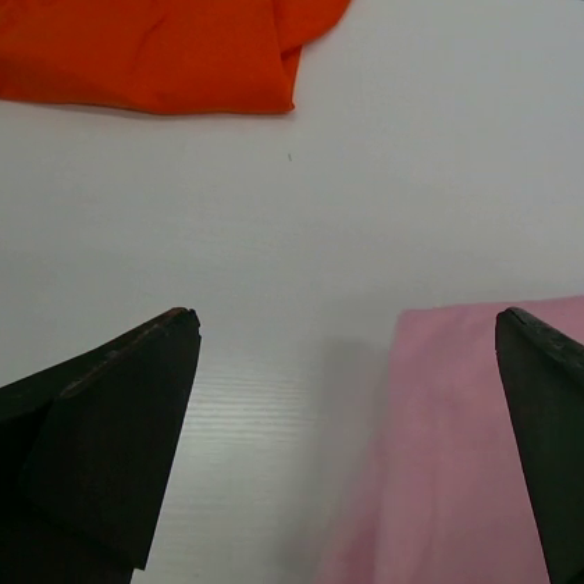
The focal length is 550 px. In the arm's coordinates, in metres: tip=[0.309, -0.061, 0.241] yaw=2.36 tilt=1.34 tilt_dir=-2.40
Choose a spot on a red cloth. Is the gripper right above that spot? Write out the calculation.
Red cloth: at (160, 14)
Spot straight below the gripper: (299, 431)
Error right in the image ≈ -0.124 m
Error up in the image ≈ 0.301 m
Image right, in the arm's axes = (cos(yaw), sin(yaw)) = (cos(2.36), sin(2.36)) = (-0.710, 0.704)
Image up, in the arm's axes = (-sin(yaw), cos(yaw)) = (-0.704, -0.710)
Move = error right * image right + error up * image up = -0.124 * (-0.710, 0.704) + 0.301 * (-0.704, -0.710) = (-0.124, -0.301) m
New position = tip + move = (0.309, -0.061) + (-0.124, -0.301) = (0.185, -0.362) m
Distance to move = sqrt((-0.124)^2 + (-0.301)^2) = 0.326 m
Lined up (within 0.02 m)? 0.326 >= 0.02, so no
